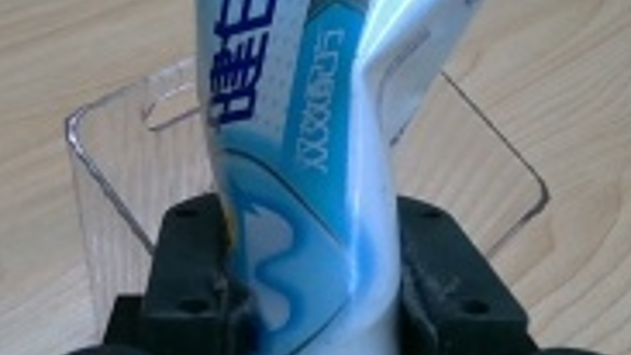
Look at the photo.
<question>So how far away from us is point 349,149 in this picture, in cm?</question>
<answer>8.4 cm or so.</answer>
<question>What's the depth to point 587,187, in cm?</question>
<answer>About 37.8 cm from the camera.</answer>
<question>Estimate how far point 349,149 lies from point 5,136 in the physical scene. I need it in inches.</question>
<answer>My estimate is 10.7 in.</answer>
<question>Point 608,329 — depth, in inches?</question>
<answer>Roughly 13.0 in from the viewpoint.</answer>
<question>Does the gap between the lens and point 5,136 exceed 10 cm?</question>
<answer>yep</answer>
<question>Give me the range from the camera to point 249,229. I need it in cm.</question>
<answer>8.6 cm, roughly.</answer>
